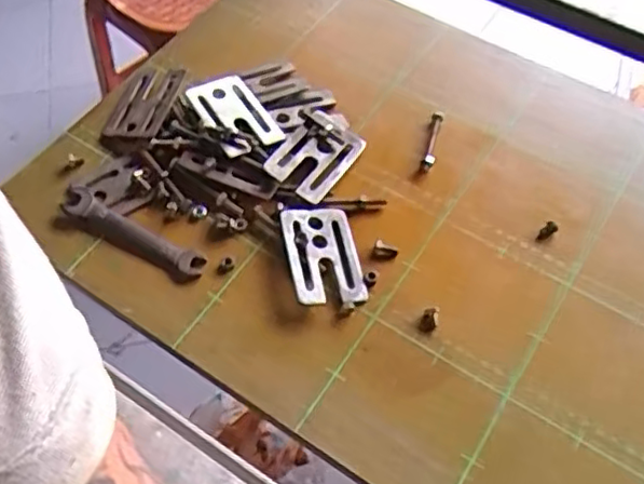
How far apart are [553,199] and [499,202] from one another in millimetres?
42

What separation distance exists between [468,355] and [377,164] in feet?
0.581

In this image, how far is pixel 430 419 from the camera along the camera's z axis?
1.483 ft

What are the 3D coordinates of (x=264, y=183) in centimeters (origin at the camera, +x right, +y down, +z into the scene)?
(-4.4, -4.5, 52.8)

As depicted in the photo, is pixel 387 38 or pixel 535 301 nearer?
pixel 535 301

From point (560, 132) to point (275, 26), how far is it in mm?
274

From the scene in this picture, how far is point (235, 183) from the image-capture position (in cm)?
53.0

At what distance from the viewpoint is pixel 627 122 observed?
59.1 cm

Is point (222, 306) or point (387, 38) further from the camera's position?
point (387, 38)

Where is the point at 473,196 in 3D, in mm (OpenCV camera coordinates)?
(118, -36, 544)

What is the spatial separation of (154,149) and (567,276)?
32.9 centimetres

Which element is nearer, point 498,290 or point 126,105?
point 498,290

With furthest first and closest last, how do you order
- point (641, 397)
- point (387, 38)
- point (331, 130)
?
point (387, 38)
point (331, 130)
point (641, 397)

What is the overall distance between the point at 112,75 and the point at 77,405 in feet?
4.760

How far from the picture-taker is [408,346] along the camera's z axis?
479 mm

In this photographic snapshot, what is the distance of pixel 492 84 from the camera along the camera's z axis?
62.3 cm

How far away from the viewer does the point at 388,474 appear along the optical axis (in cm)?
43.0

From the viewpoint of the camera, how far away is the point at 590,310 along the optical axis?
0.491 m

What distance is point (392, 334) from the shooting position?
0.483 metres

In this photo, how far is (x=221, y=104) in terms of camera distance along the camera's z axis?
56.2 cm

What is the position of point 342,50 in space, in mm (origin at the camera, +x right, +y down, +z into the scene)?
(19, -178, 645)

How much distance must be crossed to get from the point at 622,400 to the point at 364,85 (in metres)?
0.329

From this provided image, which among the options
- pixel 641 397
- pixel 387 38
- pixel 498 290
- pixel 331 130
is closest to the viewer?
pixel 641 397
